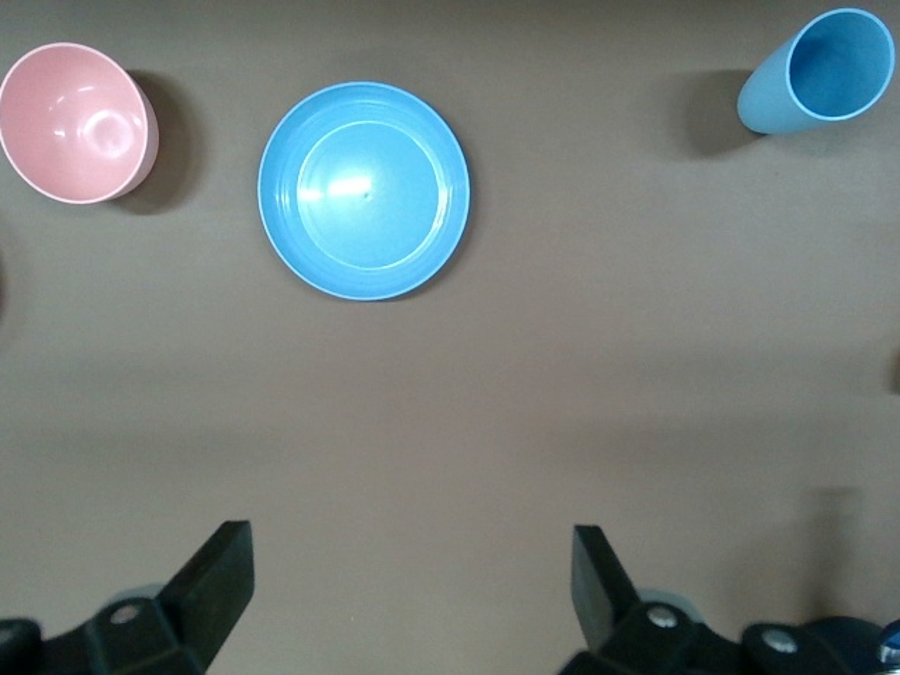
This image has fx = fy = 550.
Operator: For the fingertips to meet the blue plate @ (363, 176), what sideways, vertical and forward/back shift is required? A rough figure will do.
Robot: left by 0.07 m, up by 0.17 m and forward by 0.38 m
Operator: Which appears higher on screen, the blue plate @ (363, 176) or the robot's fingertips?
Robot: the blue plate @ (363, 176)
